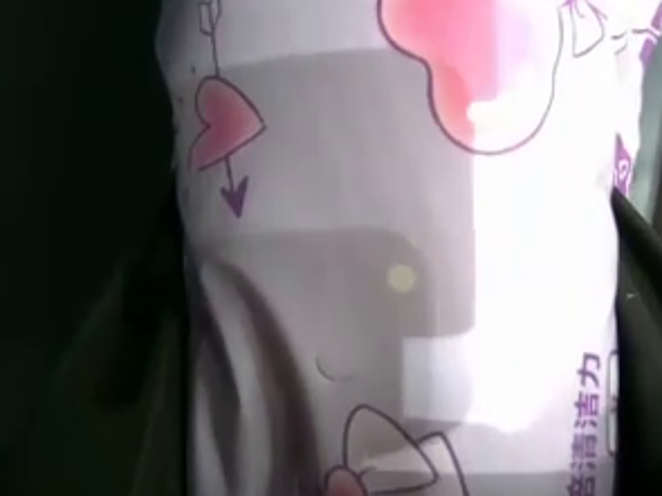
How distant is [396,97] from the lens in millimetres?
95

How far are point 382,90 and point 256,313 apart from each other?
35mm

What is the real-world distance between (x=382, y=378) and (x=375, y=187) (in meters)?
0.025

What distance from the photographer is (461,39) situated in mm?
93

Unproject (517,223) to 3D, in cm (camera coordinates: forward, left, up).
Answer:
(9.4, -2.4, 0.3)

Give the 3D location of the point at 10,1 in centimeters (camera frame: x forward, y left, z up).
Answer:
(23.9, 10.7, 8.2)

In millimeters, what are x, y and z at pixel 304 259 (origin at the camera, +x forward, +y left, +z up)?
(100, 4, -1)

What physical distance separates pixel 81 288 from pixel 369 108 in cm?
16.8

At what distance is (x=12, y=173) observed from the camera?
237 millimetres

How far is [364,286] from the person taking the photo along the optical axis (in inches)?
3.87

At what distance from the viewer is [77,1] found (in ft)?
0.782

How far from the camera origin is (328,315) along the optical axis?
10.0 centimetres

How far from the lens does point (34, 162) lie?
237 millimetres

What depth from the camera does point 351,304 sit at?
9.9 centimetres

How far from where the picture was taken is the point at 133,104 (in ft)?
0.771
